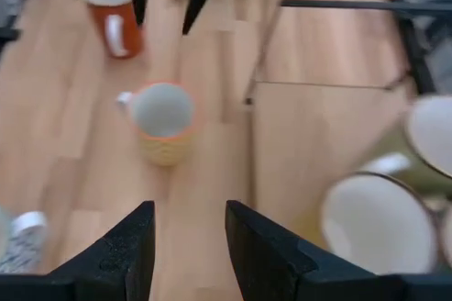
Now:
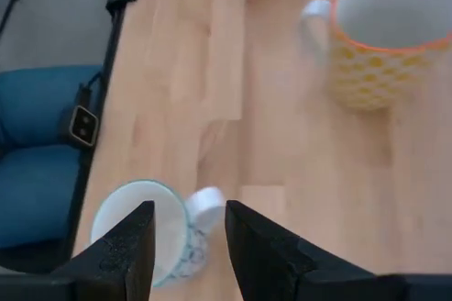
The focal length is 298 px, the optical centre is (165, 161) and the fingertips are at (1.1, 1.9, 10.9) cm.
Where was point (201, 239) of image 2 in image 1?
[24, 248]
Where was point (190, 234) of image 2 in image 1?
[10, 245]
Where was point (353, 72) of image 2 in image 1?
[150, 143]
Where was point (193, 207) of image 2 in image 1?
[18, 226]
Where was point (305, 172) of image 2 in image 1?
[117, 203]
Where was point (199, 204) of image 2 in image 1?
[23, 223]
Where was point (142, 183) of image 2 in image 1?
out of view
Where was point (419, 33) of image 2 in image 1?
[179, 121]
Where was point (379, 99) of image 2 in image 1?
[168, 159]
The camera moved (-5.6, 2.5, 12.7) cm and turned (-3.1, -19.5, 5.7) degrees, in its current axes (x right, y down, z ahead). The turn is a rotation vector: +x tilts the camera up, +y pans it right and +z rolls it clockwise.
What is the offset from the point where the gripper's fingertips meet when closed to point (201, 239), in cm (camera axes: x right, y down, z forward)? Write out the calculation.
Match in image 1: (24, 248)
Lens distortion: small
With the camera's turn undone = (24, 248) rotated by (3.1, 19.5, -5.7) degrees = (143, 231)
Parallax in x = 143 - 201 = -58 px
Pixels from centre = 143 - 165 = -22 px
Depth = (focal length * move right - pixels from centre * move ahead) / parallax = (298 * (-5.6) - (-22) * 12.7) / (-58) = (-1668.8 - (-279.4)) / (-58) = -1389.4 / (-58) = 24.0 cm
Right of the camera = (x - centre x) * depth / focal length = (201 - 165) * 24.0 / 298 = 2.9 cm
Down from the camera = (y - centre y) * depth / focal length = (239 - 161) * 24.0 / 298 = 6.3 cm
From the fingertips = (right, down, depth) - fingertips = (2.9, 6.3, 24.0) - (1.1, 1.9, 10.9) = (1.8, 4.4, 13.1) cm
Would the fingertips close on that exact spot? no
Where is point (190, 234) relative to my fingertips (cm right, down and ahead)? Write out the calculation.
Match in image 1: (10, 245)
Lens distortion: small
With the camera's turn undone = (10, 245) rotated by (3.1, 19.5, -5.7) degrees = (131, 229)
Parallax in x = 131 - 190 = -59 px
Pixels from centre = 131 - 165 = -34 px
Depth = (focal length * move right - pixels from centre * move ahead) / parallax = (298 * (-5.6) - (-34) * 12.7) / (-59) = (-1668.8 - (-431.8)) / (-59) = -1237 / (-59) = 21.0 cm
Right of the camera = (x - centre x) * depth / focal length = (190 - 165) * 21.0 / 298 = 1.8 cm
Down from the camera = (y - centre y) * depth / focal length = (234 - 161) * 21.0 / 298 = 5.1 cm
From the fingertips = (right, down, depth) - fingertips = (1.8, 5.1, 21.0) - (1.1, 1.9, 10.9) = (0.7, 3.2, 10.1) cm
Would the fingertips close on that exact spot? no
